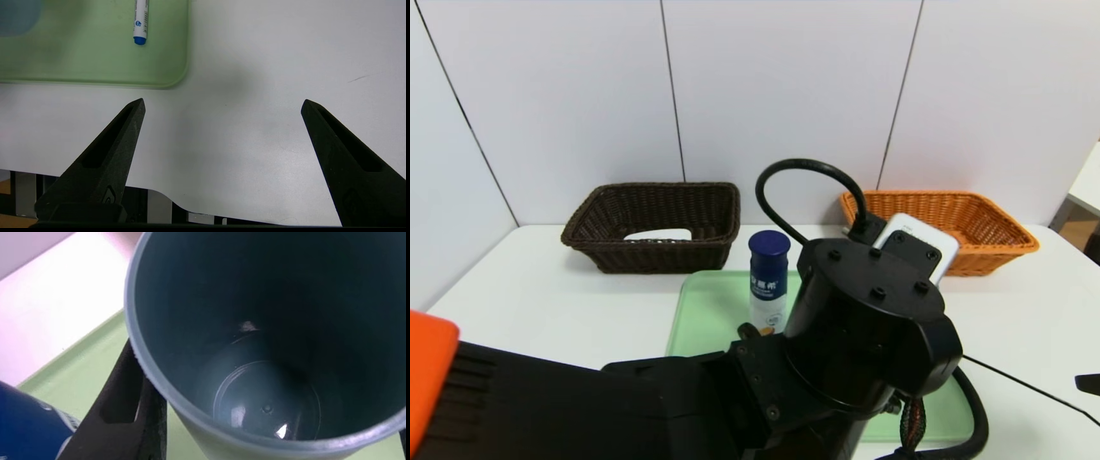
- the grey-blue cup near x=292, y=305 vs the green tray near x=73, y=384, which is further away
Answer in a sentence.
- Between the grey-blue cup near x=292, y=305 and the green tray near x=73, y=384, the more distant from the lens is the green tray.
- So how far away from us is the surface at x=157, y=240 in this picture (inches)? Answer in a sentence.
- From the lens, the surface at x=157, y=240 is about 3.5 inches away.
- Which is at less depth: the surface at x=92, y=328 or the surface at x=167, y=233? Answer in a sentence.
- Comparing the surface at x=92, y=328 and the surface at x=167, y=233, the smaller distance from the camera belongs to the surface at x=167, y=233.
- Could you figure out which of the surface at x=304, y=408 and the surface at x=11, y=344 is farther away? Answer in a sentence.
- In this photo, of the surface at x=304, y=408 and the surface at x=11, y=344, the more distant one is the surface at x=11, y=344.
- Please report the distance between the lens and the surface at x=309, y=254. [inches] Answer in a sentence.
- The surface at x=309, y=254 has a depth from the camera of 4.5 inches.
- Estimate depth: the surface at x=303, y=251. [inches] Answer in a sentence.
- From where the picture was taken, the surface at x=303, y=251 is about 4.5 inches away.
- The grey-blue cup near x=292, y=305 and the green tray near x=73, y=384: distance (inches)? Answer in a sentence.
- The distance from the grey-blue cup near x=292, y=305 to the green tray near x=73, y=384 is 9.8 inches.
